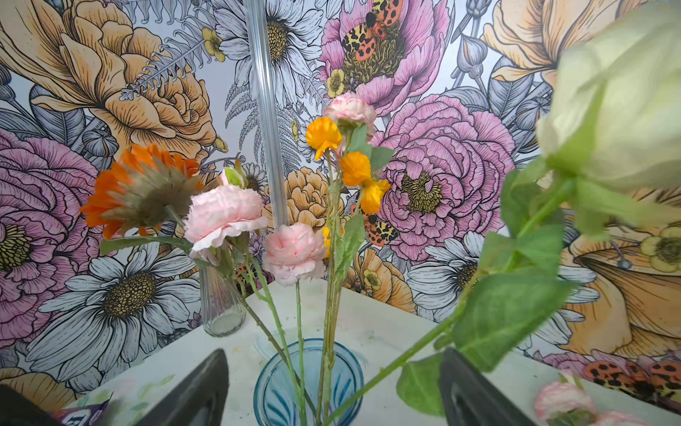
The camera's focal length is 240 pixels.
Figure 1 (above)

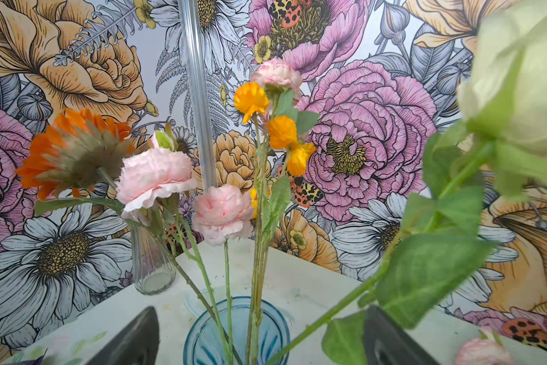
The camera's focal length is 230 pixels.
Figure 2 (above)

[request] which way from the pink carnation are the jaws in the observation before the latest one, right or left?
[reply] right
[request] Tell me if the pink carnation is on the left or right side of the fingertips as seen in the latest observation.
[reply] left
